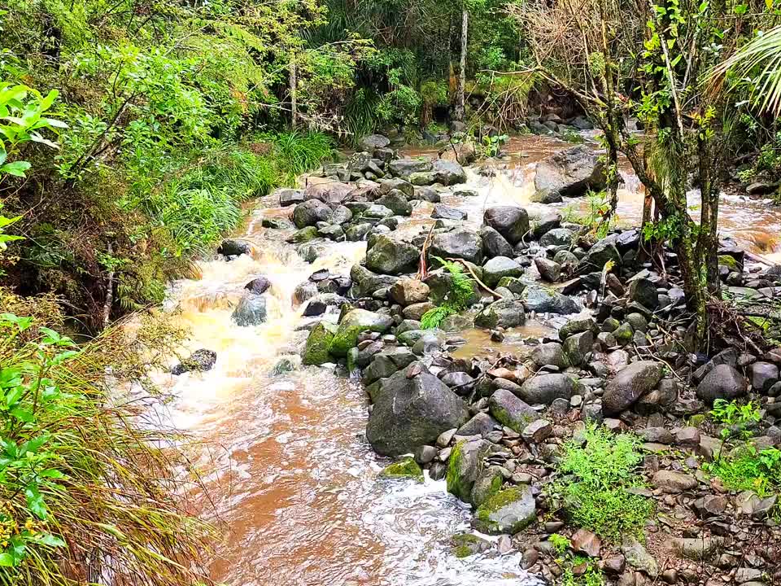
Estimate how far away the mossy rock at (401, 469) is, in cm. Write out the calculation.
Edge pixels: (380, 472), (423, 477)
Physical size ≈ 36.7 cm
Size in the image = √((423 − 380)² + (477 − 472)²) = 43 px
Focal length ≈ 620 px
Distance from the camera = focal length × physical size / size in the image = 620 × 36.7 / 43 = 529.2 cm
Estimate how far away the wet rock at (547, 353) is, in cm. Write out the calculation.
Edge pixels: (530, 354), (569, 359)
Physical size ≈ 39.1 cm
Size in the image = √((569 − 530)² + (359 − 354)²) = 39 px
Distance from the camera = focal length × physical size / size in the image = 620 × 39.1 / 39 = 621.6 cm
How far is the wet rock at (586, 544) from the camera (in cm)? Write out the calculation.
Edge pixels: (571, 543), (601, 543)
Physical size ≈ 20.0 cm
Size in the image = 601 − 571 = 30 px
Distance from the camera = focal length × physical size / size in the image = 620 × 20.0 / 30 = 413.3 cm
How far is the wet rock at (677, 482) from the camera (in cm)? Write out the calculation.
Edge pixels: (651, 480), (698, 483)
Physical size ≈ 33.4 cm
Size in the image = √((698 − 651)² + (483 − 480)²) = 47 px
Distance from the camera = focal length × physical size / size in the image = 620 × 33.4 / 47 = 440.6 cm
